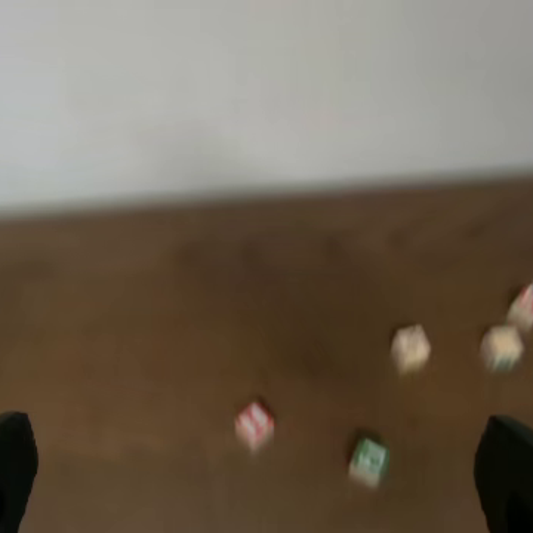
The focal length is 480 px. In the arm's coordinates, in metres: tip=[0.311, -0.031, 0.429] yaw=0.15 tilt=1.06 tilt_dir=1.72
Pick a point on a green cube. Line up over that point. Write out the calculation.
Green cube: at (370, 453)
Spot straight below the gripper: below the picture
Error right in the picture ~ 0.122 m
Error up in the picture ~ 0.094 m
Picture right, in the arm's axes = (cos(yaw), sin(yaw)) = (cos(0.15), sin(0.15)) = (0.989, 0.149)
Picture up, in the arm's axes = (-sin(yaw), cos(yaw)) = (-0.149, 0.989)
Move = error right * picture right + error up * picture up = 0.122 * (0.989, 0.149) + 0.094 * (-0.149, 0.989) = (0.107, 0.111) m
New position = tip + move = (0.311, -0.031) + (0.107, 0.111) = (0.418, 0.080) m
Length of the move = sqrt(0.107**2 + 0.111**2) = 0.154 m
Lined up before moving (within 0.02 m)? 0.154 >= 0.02, so no
